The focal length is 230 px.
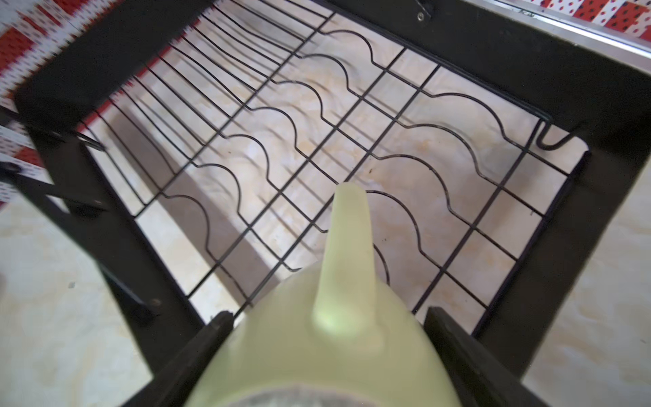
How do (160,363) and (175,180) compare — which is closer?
(160,363)

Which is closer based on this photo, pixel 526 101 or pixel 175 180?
pixel 526 101

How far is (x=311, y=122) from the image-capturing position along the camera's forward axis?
214 mm

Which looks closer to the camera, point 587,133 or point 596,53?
point 596,53

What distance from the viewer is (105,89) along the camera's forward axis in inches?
10.28

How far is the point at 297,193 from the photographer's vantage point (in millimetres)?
200

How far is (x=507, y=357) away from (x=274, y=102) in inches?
9.67

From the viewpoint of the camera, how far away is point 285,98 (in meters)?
0.228

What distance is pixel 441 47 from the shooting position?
0.606 ft

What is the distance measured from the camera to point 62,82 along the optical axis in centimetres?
23.6

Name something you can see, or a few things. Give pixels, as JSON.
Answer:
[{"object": "dish rack", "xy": [598, 105]}, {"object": "pale green mug", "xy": [327, 355]}]

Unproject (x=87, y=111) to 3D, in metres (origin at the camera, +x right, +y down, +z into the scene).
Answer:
(-0.272, -0.093, 0.258)

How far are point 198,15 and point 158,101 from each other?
122mm

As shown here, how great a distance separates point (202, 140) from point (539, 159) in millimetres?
295

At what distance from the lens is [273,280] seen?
184 mm

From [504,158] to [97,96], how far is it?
1.365ft

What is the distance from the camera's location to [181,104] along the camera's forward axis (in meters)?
0.255

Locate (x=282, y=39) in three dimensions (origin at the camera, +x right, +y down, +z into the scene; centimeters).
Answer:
(-5.1, -16.7, 25.3)
